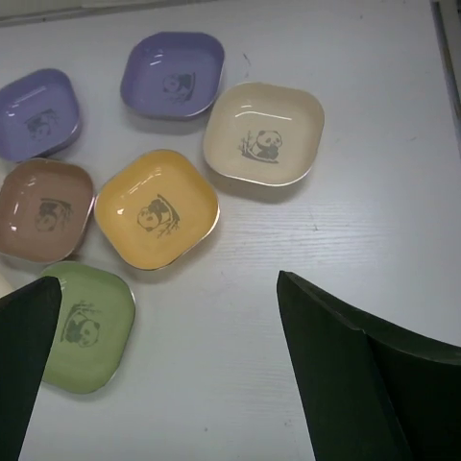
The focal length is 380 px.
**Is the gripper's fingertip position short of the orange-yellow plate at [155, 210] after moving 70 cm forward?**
No.

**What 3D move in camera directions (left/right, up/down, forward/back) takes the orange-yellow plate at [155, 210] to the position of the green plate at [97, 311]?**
Left: 7.1 cm, down: 12.9 cm, back: 3.0 cm.

